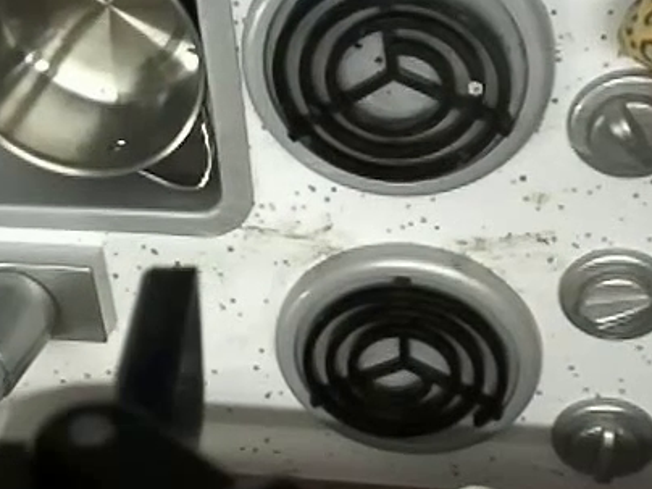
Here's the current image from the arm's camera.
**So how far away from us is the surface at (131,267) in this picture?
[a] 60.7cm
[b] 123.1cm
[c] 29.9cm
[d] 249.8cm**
[a]

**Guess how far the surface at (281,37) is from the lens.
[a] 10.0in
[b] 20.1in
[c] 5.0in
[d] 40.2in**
[b]

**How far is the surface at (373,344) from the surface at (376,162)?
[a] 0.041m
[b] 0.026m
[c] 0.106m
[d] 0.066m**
[c]

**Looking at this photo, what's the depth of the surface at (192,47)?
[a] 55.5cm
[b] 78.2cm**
[a]

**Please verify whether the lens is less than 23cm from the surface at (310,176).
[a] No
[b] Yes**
[a]

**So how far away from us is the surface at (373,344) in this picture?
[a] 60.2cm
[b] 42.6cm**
[a]

